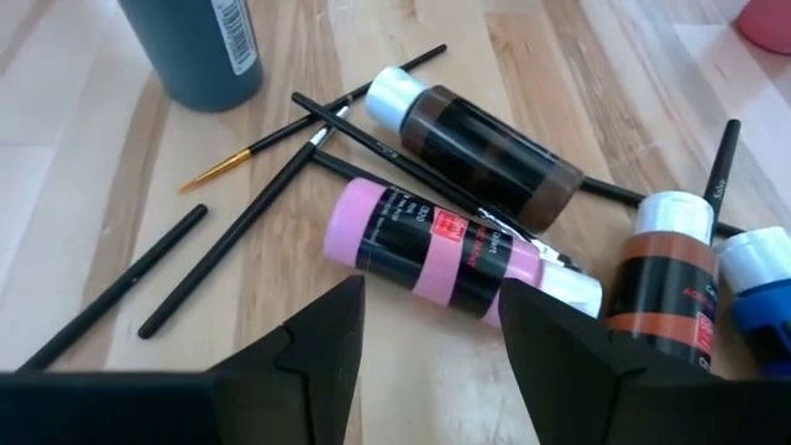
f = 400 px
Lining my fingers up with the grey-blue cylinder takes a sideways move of 9 centimeters left.
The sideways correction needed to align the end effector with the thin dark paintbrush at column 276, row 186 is 6 centimeters left.
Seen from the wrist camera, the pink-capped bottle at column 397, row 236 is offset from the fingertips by 1 centimeter left.
